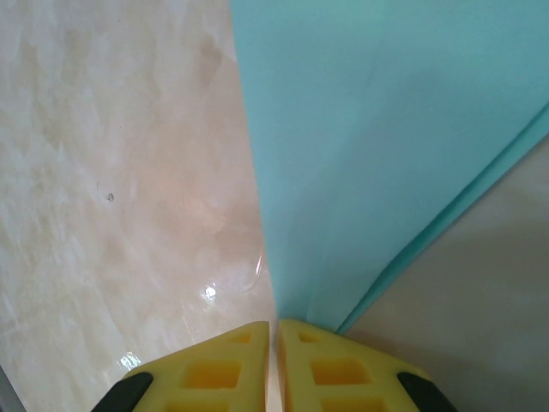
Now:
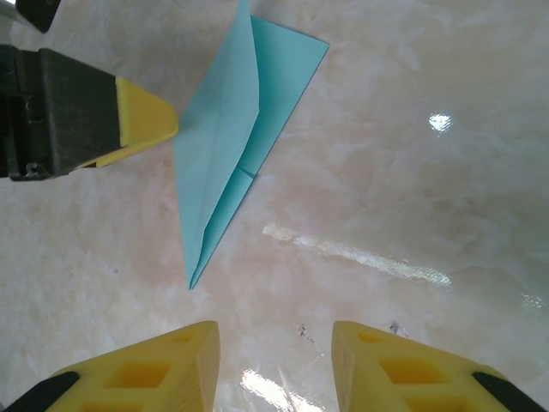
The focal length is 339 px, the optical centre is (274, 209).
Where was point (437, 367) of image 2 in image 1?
on the gripper
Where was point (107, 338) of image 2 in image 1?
[107, 320]
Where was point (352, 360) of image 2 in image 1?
on the gripper
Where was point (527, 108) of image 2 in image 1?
out of view
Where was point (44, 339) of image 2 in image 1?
[19, 280]
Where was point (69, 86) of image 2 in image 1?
out of view
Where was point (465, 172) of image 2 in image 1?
out of view
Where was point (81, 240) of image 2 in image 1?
[48, 123]
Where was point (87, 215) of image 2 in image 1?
[52, 70]
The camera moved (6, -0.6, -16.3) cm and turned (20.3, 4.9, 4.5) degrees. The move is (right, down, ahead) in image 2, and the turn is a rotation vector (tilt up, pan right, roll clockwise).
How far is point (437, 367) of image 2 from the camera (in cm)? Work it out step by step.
In image 1: it moves with the camera, so can't triangulate
Depth: about 6.5 cm
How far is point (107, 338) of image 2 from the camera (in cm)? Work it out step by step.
In image 1: (107, 320)
Lens distortion: small
Corrected for the turn = (107, 320) rotated by (-20.3, -4.9, -4.5) degrees = (42, 509)
Parallax in y = 509 - 338 = 171 px
Pixels from centre = 509 - 209 = 300 px
Depth = (focal length * move down - pixels from centre * move ahead) / parallax = (339 * (-0.6) - 300 * (-16.3)) / 171 = (-203.4 - (-4890)) / 171 = 4686.6 / 171 = 27.4 cm
